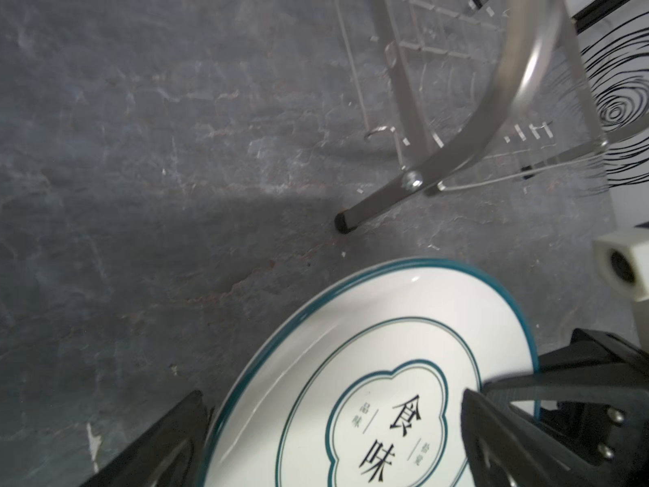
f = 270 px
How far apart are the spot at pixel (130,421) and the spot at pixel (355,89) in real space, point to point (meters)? 0.261 meters
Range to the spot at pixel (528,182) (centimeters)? 36.2 centimeters
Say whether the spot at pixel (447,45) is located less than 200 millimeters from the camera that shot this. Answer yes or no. No
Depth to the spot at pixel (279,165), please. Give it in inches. 7.6 inches
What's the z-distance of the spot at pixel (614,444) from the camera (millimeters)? 137 millimeters
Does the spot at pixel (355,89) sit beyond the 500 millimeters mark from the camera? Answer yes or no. No
